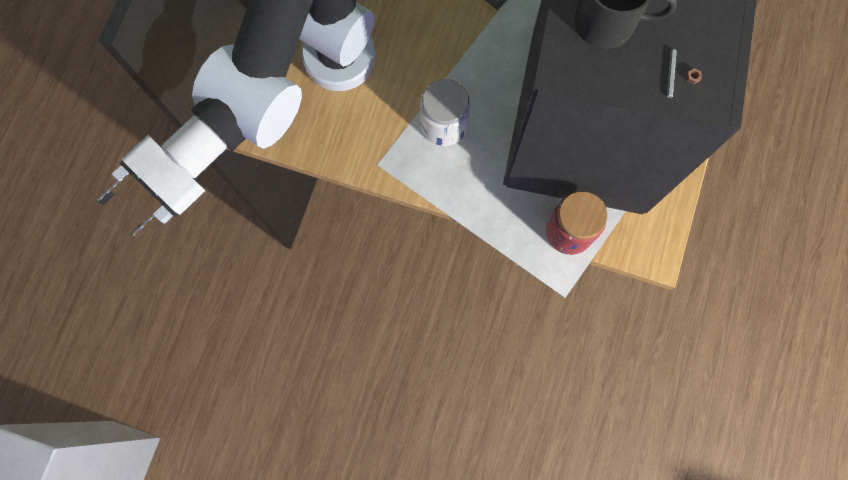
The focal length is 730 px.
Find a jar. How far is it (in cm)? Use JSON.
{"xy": [576, 222], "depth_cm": 117.6}
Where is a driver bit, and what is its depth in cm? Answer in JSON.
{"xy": [671, 73], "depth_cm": 91.9}
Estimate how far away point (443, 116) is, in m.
1.232
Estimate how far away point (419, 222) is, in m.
2.267
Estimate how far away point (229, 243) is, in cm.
225.7
